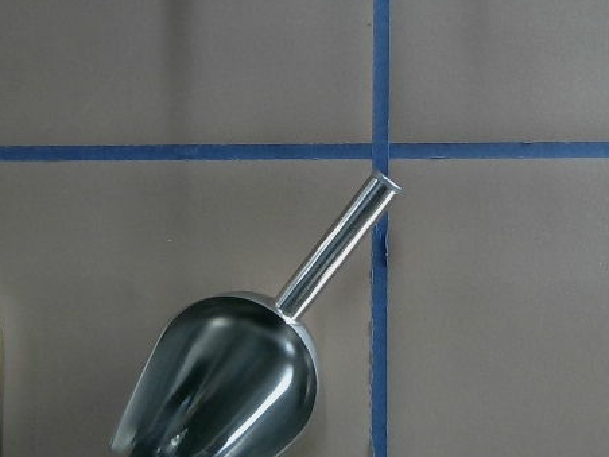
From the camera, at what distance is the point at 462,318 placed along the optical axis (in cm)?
38.0

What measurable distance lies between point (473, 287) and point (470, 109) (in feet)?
0.362

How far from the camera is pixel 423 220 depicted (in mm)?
384

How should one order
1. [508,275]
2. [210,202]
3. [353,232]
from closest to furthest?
[353,232] < [508,275] < [210,202]

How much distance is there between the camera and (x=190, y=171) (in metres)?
0.403

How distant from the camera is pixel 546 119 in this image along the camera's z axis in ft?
1.231

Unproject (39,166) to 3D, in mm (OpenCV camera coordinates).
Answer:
(-172, -41, 416)

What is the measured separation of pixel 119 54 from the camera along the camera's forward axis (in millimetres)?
410

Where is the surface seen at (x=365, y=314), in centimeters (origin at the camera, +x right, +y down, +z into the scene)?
(3.8, 5.4, 38.9)

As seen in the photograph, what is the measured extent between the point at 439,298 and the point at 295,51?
0.180m

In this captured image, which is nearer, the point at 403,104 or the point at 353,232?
the point at 353,232

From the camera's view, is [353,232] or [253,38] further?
[253,38]

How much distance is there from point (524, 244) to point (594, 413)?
0.110 meters

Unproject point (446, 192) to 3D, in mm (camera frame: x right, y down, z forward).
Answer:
(88, -23, 382)

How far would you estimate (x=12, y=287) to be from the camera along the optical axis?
0.417 meters

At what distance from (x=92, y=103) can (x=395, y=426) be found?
0.283 metres

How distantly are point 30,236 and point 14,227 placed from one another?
0.013m

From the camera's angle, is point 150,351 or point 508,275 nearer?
point 508,275

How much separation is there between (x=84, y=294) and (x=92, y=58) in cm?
15.3

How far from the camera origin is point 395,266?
38.6 cm

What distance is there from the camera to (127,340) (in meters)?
0.408

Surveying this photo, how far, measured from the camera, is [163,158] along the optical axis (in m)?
0.406

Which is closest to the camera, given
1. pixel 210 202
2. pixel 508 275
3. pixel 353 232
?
pixel 353 232
